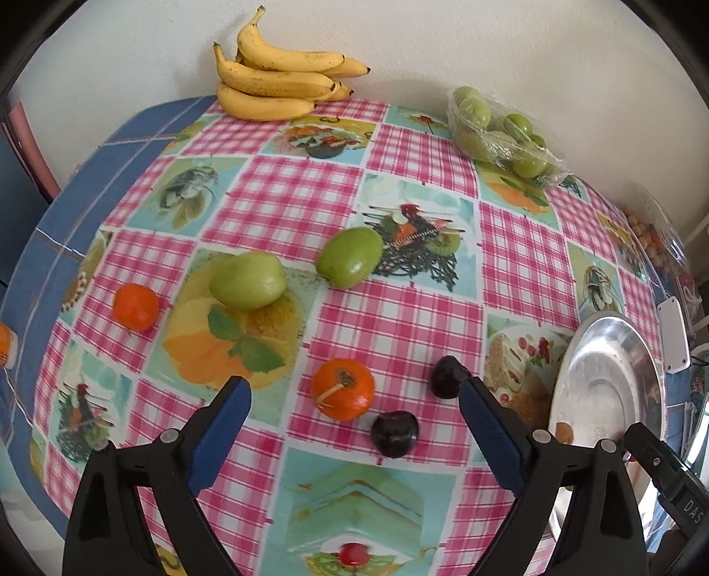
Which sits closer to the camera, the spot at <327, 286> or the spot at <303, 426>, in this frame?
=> The spot at <303, 426>
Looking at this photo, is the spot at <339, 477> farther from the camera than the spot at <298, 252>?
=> No
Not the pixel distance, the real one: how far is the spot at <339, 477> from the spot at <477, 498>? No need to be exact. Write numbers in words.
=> Ten centimetres
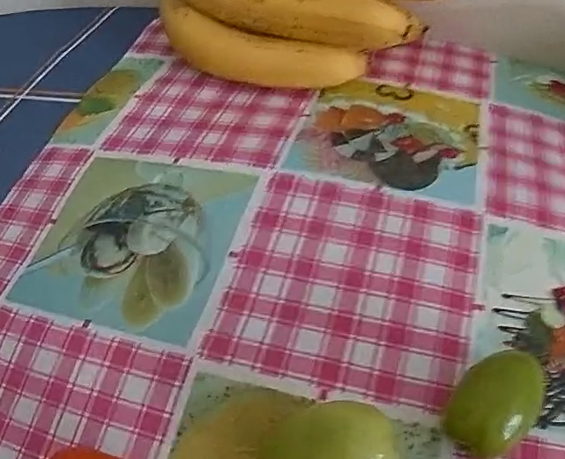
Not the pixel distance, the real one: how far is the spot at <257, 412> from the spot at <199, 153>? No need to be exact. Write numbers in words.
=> Seventeen centimetres
